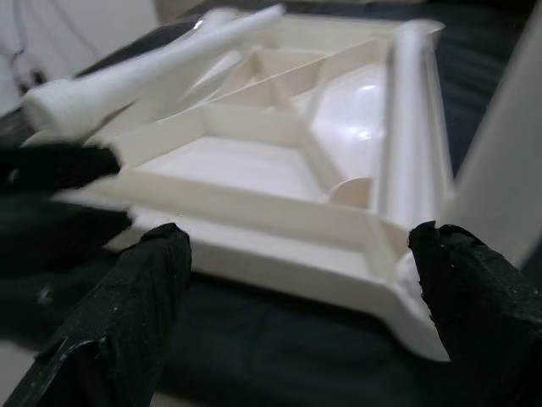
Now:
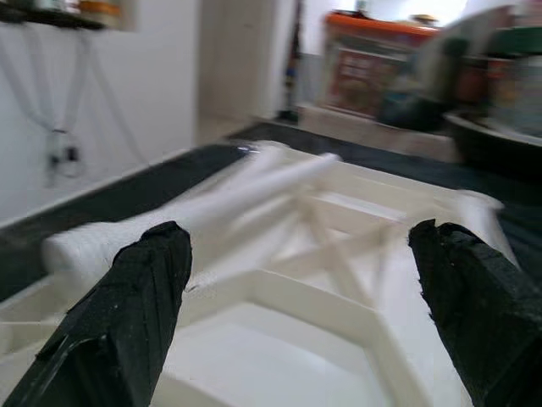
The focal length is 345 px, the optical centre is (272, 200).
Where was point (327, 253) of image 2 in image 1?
[266, 87]
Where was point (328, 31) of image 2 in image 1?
out of view
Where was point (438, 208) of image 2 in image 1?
[378, 40]
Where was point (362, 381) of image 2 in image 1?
[289, 163]
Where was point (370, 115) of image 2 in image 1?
out of view
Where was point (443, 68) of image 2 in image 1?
out of view
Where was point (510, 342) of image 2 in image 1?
on the gripper
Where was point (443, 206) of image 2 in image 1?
[383, 38]
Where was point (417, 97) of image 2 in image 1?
out of view
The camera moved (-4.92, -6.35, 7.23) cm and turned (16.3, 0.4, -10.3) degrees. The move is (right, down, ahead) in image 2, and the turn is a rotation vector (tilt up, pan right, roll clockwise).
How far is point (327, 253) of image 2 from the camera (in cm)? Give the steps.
Match in image 1: (266, 87)
Lens distortion: small
With the camera's turn undone = (266, 87) rotated by (-16.3, -0.4, 10.3) degrees = (275, 189)
Disparity in y = 189 - 253 = -64 px
Pixels from centre = 189 - 200 = -11 px
Depth = (focal length * move down - pixels from centre * move ahead) / disparity = (345 * (-6.35) - (-11) * 7.23) / (-64) = (-2190.75 - (-79.53)) / (-64) = -2111.22 / (-64) = 33.0 cm
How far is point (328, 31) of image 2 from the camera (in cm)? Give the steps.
Match in image 1: out of view, so can't triangulate
Depth: about 107.5 cm
